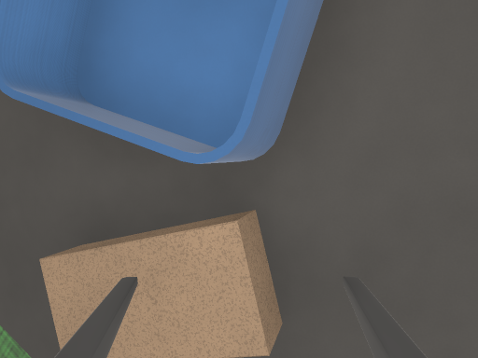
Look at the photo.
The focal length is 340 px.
Prompt: Whether the box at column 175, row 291 is to the gripper's right.
Response: no

Prompt: Check whether the surface at column 7, row 115 sits less than 0.45 meters away from the jaw tips.
Response: yes

Prompt: What distance is the surface at column 286, row 281 from the robot's fingertips?
Response: about 0.033 meters

Prompt: How much up or down, in gripper terms, separates the jaws' aim from the box?
Response: 0.008 meters down

Prompt: How should the TCP move, along its own three axes, to reach the surface at column 181, row 18?
Response: 0.033 meters left, then 0.124 meters up, then 0.067 meters forward

